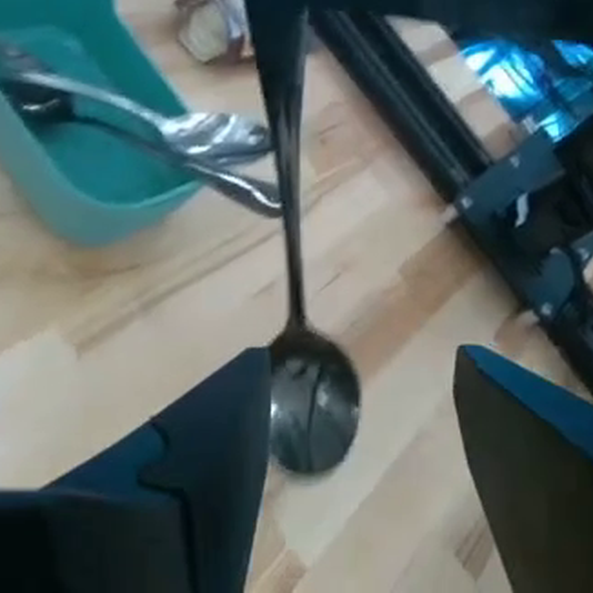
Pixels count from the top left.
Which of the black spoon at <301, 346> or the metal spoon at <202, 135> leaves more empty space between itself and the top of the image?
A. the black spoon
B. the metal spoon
A.
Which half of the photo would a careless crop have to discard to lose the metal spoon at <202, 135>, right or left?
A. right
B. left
B.
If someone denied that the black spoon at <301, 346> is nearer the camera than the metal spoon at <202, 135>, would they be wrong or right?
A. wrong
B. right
A.
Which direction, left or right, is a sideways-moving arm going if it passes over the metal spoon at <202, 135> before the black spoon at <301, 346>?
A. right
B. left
A.
